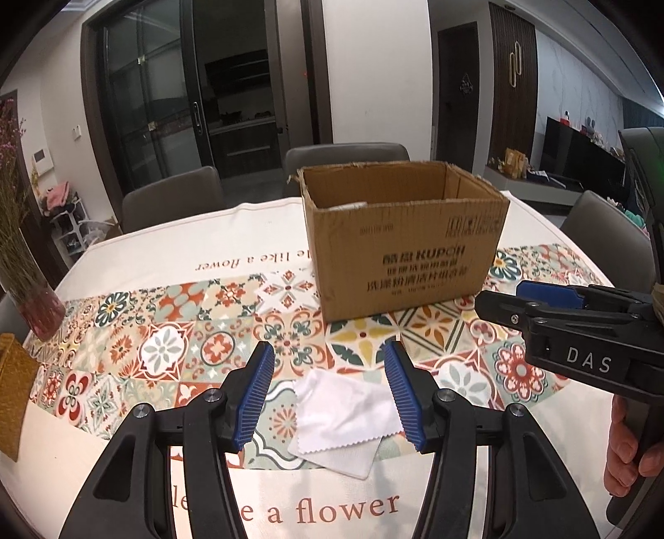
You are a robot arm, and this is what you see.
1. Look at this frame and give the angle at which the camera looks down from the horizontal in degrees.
~40°
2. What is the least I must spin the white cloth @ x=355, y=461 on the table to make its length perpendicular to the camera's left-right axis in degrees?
~85°
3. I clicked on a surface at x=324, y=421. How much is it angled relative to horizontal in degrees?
~6°
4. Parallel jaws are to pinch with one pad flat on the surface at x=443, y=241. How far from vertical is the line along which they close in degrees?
~90°
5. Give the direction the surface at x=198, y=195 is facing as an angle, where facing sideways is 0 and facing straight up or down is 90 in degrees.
~25°
